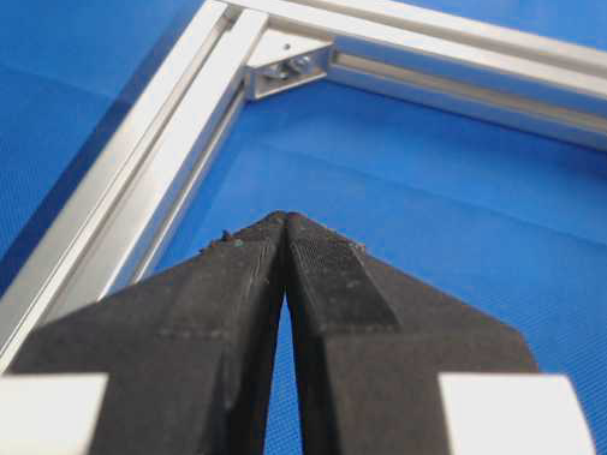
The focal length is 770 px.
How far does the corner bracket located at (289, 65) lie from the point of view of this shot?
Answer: The depth of the corner bracket located at (289, 65) is 0.272 m.
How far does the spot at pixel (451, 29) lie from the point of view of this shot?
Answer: The depth of the spot at pixel (451, 29) is 0.271 m.
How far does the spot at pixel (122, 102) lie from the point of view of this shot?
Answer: The depth of the spot at pixel (122, 102) is 0.274 m.
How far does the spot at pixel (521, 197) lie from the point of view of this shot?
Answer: The depth of the spot at pixel (521, 197) is 0.257 m.
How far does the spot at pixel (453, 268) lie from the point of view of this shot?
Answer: The depth of the spot at pixel (453, 268) is 0.237 m.
